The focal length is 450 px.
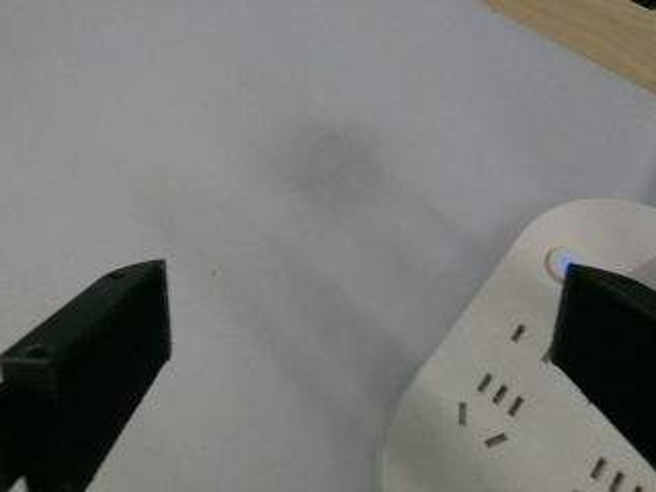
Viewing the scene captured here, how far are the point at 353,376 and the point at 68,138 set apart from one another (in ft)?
0.693

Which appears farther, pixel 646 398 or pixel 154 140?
pixel 154 140

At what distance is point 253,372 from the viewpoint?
19.7 cm

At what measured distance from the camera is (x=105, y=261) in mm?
221

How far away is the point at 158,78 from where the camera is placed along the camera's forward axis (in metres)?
0.272

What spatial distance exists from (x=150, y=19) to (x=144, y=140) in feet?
0.336

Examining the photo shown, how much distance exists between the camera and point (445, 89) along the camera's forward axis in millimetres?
261

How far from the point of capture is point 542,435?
155 millimetres

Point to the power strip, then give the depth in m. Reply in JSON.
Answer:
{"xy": [538, 411], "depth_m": 0.159}

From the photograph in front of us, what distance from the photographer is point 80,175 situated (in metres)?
0.243

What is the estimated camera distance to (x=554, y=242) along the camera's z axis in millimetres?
189

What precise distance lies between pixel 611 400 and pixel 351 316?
0.130 meters

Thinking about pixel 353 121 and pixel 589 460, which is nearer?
pixel 589 460

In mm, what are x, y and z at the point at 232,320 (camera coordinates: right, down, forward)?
(-45, 35, 207)

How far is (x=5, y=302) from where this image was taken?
0.213m

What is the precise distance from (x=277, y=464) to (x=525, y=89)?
0.780ft

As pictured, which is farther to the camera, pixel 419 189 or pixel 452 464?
pixel 419 189

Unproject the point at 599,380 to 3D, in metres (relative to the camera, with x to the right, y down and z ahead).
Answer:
(0.051, 0.025, 0.085)
